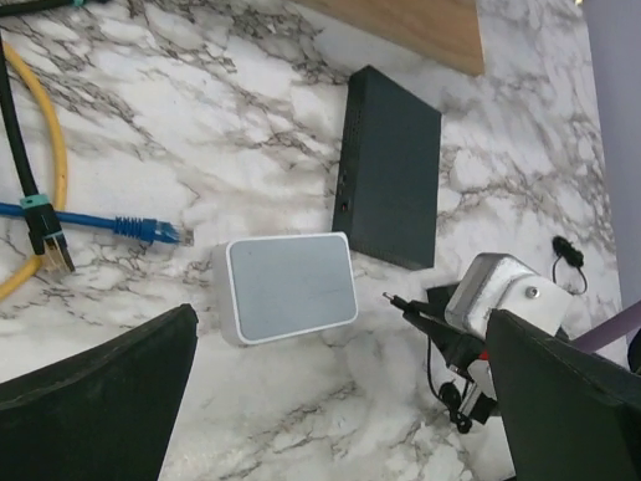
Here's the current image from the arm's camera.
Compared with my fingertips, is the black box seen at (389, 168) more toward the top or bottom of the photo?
top

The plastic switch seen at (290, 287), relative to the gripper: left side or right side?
left

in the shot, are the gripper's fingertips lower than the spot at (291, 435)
no

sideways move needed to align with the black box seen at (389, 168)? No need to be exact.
right 31 millimeters

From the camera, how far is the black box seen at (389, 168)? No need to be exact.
about 416 millimeters

